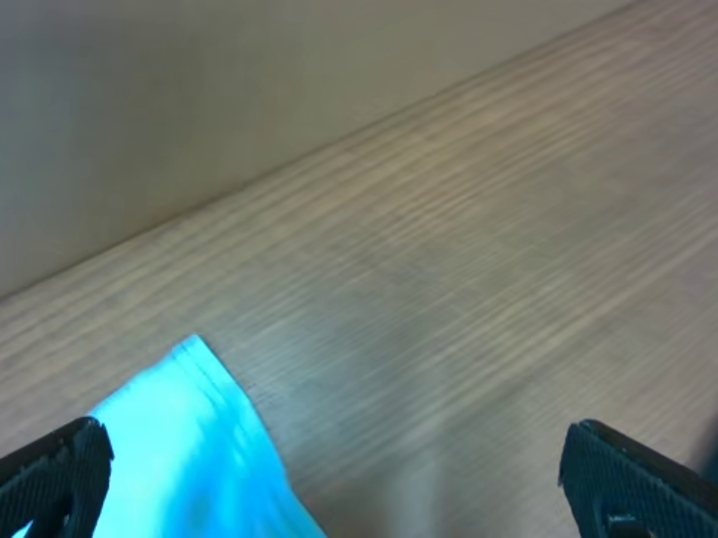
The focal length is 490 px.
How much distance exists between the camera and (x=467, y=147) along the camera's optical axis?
30.2 cm

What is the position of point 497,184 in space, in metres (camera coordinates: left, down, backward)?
(-0.082, -0.050, -0.293)

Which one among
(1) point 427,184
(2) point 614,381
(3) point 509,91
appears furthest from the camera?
(3) point 509,91

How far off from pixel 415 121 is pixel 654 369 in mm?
193

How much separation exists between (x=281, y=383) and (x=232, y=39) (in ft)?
0.51

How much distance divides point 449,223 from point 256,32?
144 millimetres

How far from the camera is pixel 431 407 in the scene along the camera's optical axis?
0.24 meters

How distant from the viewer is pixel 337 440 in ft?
0.76

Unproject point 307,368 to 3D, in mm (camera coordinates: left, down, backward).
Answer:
(26, 49, -241)

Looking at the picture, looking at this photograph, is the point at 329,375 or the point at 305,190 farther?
the point at 305,190

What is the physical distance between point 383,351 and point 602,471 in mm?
167

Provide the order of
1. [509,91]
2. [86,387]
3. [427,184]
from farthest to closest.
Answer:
[509,91] → [427,184] → [86,387]

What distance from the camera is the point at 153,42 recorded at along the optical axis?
17.4cm

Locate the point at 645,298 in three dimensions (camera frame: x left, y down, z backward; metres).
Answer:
(-0.158, 0.016, -0.274)

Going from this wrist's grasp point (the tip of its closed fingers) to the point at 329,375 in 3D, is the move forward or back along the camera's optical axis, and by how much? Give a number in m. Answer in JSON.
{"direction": "forward", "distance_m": 0.146}

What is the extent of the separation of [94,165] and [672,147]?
0.34 m

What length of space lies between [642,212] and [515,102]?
4.07 inches

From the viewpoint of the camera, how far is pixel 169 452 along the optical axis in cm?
21.9

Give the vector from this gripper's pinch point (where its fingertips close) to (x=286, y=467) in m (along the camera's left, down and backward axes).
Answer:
(0.029, 0.057, -0.128)

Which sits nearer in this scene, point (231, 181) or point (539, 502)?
point (539, 502)

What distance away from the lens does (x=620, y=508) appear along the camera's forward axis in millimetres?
80

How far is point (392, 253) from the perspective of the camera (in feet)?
0.88

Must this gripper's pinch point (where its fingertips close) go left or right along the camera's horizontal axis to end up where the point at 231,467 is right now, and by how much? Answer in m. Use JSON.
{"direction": "left", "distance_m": 0.054}

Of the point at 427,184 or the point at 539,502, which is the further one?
the point at 427,184

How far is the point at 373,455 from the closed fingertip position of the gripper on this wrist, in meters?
0.14

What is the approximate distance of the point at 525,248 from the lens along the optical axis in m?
0.28

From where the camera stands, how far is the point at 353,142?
0.29 meters
